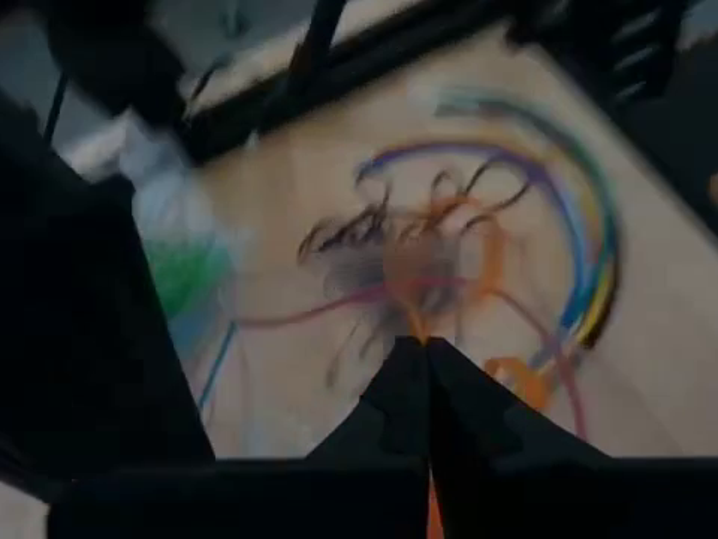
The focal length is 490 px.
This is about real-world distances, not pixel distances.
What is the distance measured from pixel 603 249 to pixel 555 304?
48 millimetres

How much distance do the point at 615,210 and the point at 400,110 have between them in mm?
230

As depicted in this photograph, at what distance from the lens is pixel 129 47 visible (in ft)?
1.402

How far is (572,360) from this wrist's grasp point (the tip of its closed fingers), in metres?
0.203

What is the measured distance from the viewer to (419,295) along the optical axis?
342 millimetres

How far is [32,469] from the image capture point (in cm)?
8.8

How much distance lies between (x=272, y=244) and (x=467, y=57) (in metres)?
0.264

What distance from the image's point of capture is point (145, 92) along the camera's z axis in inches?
18.13

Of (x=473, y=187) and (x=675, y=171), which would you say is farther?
(x=473, y=187)

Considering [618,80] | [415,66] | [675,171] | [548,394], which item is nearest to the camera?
[548,394]

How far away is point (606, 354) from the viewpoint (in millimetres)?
271

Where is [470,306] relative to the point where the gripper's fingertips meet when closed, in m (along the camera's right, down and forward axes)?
(0.059, 0.005, 0.213)

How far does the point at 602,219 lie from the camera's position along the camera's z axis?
314mm

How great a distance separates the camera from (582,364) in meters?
0.273

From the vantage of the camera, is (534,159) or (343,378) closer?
(343,378)

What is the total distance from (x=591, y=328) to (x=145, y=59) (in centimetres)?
42.5

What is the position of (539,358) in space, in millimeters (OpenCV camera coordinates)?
(109, 54, 284)

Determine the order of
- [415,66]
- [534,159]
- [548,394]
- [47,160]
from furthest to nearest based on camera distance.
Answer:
[415,66] > [534,159] > [548,394] > [47,160]

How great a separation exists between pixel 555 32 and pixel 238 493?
0.510m

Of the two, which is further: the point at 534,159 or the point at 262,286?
the point at 262,286

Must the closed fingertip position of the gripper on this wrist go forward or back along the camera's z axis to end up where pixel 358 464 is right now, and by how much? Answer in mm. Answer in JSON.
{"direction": "back", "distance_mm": 73}

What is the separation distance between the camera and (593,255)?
302 mm

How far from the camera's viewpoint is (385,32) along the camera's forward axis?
514mm

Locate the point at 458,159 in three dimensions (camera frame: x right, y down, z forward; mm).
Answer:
(83, -91, 400)

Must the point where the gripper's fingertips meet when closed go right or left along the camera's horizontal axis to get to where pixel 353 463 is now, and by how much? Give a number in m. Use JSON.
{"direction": "left", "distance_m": 0.017}

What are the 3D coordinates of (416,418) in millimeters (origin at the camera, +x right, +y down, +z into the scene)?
(8, 21, 68)

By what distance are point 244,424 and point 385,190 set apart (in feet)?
0.703
